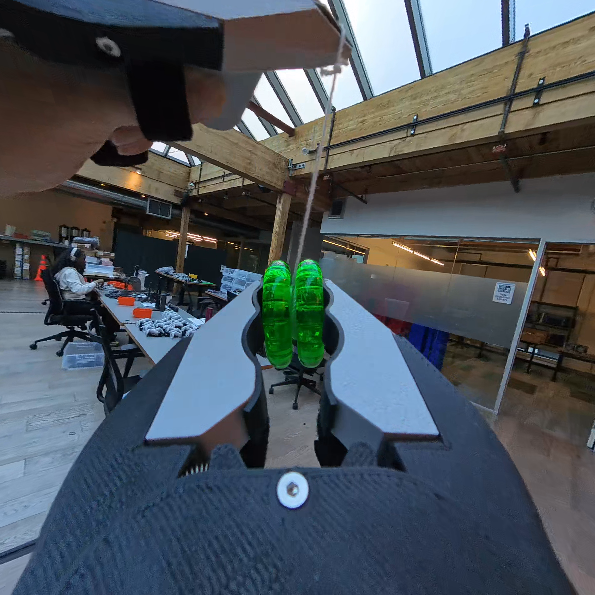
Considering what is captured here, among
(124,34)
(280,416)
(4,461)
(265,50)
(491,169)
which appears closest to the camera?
(124,34)

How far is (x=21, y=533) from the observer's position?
1267 millimetres

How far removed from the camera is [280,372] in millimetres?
3812

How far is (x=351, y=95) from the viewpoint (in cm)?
424.6

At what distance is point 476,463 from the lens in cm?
5.7

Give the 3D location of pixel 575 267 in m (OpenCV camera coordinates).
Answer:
(4.447, -0.457, 4.291)

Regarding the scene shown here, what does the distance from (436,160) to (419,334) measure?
2849 millimetres

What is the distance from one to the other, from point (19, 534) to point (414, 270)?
501.2 cm

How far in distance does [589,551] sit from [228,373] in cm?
299.3

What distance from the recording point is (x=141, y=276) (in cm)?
387.5

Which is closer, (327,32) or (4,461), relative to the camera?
(327,32)

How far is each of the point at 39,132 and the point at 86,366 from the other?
3.766 m

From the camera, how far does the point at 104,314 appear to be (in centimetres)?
354.0

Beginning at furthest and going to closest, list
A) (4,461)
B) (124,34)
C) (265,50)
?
(4,461) > (265,50) > (124,34)

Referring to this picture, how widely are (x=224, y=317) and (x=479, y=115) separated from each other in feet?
12.800

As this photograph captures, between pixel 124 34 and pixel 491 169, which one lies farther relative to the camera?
pixel 491 169

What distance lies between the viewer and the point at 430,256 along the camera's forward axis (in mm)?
4478

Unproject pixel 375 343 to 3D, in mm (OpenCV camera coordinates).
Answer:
(26, 16, 90)

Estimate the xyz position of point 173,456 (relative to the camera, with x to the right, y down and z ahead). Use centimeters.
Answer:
(-2.8, 3.6, 5.9)

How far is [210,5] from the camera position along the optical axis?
0.298ft

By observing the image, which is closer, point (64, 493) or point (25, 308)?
point (64, 493)

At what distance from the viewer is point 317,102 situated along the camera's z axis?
4.614 metres

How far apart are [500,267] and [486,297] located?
1.443ft
